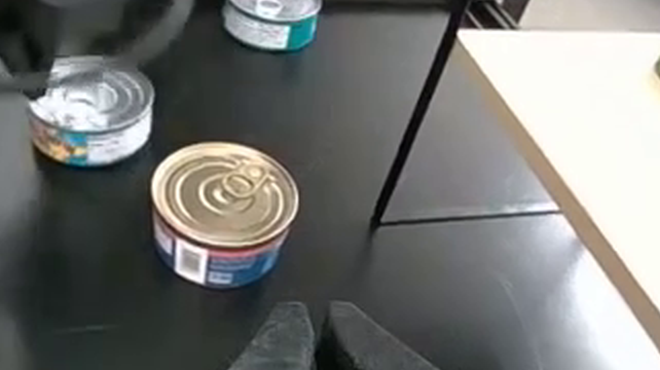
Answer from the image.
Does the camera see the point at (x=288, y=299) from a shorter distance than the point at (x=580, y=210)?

no

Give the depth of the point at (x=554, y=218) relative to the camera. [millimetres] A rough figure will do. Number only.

509

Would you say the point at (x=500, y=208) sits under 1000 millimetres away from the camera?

yes

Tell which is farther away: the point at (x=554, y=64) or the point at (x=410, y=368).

point at (x=554, y=64)

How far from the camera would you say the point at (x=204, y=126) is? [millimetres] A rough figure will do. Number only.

497

